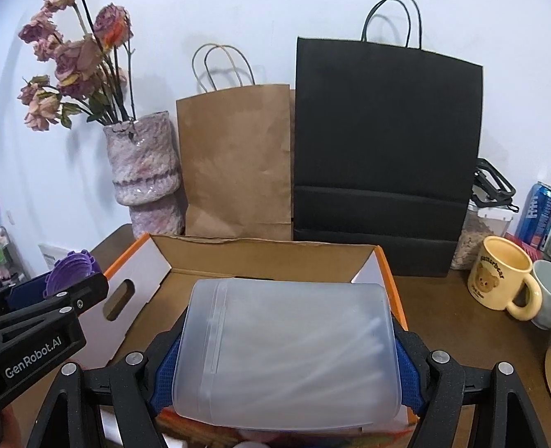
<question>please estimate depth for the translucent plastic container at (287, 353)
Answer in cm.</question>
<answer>8.1 cm or so.</answer>
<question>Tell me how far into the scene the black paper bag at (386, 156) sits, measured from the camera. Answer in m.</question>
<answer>Estimated at 0.288 m.</answer>
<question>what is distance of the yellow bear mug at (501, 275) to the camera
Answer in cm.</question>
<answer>It's roughly 23.3 cm from the lens.</answer>
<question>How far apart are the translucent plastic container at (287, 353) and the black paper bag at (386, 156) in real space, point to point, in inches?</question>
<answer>~11.0 in</answer>
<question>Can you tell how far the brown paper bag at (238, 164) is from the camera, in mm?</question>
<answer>Roughly 378 mm from the viewpoint.</answer>
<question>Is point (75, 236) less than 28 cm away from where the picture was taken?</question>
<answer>no</answer>
